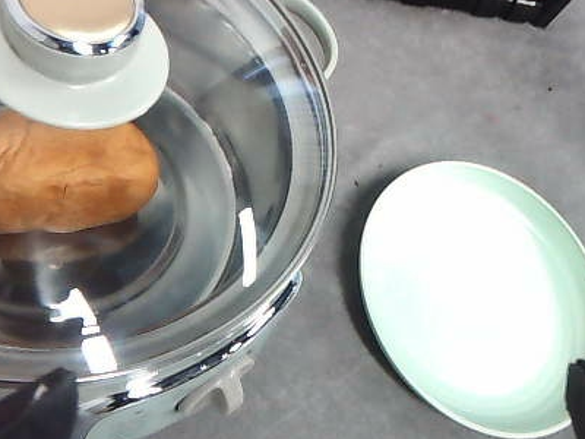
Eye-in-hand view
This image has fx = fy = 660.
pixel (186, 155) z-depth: 40 cm
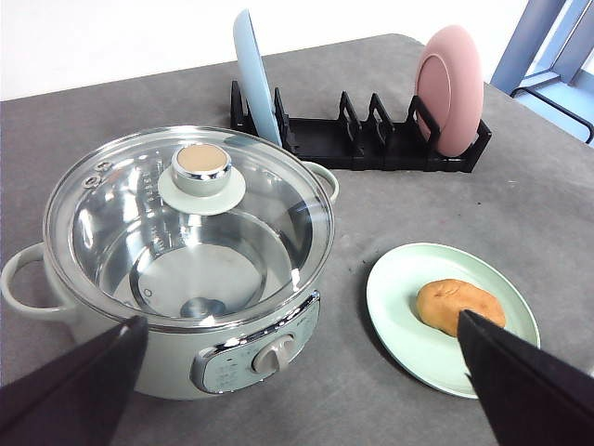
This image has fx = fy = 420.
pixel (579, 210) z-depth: 71 cm
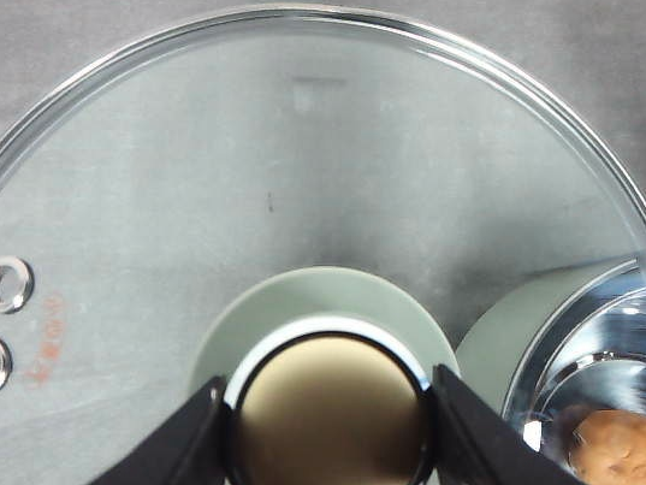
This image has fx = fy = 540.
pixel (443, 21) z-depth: 47 cm
